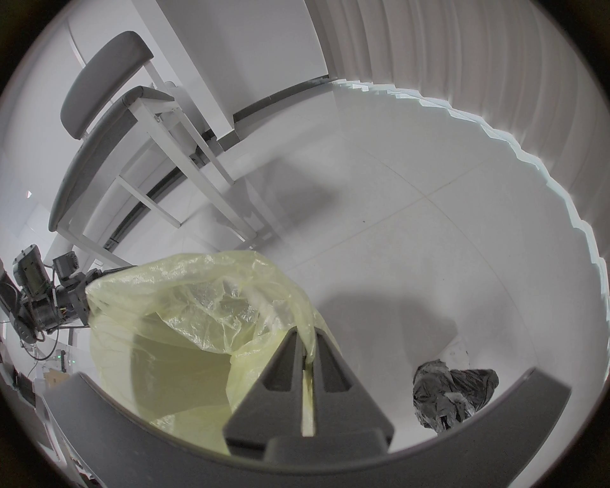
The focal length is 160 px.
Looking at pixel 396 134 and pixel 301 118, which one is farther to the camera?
pixel 301 118

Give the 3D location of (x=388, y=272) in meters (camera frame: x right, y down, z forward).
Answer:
(0.169, 0.056, 0.313)

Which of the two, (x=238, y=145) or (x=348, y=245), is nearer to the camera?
(x=348, y=245)

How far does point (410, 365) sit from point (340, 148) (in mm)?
685

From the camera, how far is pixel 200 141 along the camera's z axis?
1.579ft

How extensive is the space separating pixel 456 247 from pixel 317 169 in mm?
473

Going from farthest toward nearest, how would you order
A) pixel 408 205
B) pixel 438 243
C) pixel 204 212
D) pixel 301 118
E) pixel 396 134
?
1. pixel 301 118
2. pixel 204 212
3. pixel 396 134
4. pixel 408 205
5. pixel 438 243

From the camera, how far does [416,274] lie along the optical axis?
0.291 metres

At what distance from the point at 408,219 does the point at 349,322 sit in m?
0.272

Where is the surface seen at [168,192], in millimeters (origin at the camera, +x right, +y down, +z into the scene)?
(-1046, -403, 1012)

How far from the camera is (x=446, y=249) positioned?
11.41 inches

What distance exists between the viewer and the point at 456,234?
0.295 metres

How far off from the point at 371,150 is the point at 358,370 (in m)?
0.641

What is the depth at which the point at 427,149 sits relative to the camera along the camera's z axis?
448 mm

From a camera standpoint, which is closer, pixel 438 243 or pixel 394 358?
pixel 394 358

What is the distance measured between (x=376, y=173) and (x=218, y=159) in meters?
0.984

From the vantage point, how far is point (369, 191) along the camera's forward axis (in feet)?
1.405

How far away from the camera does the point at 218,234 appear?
1.754 feet

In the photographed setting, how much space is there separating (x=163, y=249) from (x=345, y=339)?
83.3 cm

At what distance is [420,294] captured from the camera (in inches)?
10.66

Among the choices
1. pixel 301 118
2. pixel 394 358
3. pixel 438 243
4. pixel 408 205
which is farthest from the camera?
pixel 301 118

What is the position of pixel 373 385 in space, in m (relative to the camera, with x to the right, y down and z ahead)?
(0.119, 0.245, 0.220)

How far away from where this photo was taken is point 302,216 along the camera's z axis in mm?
453
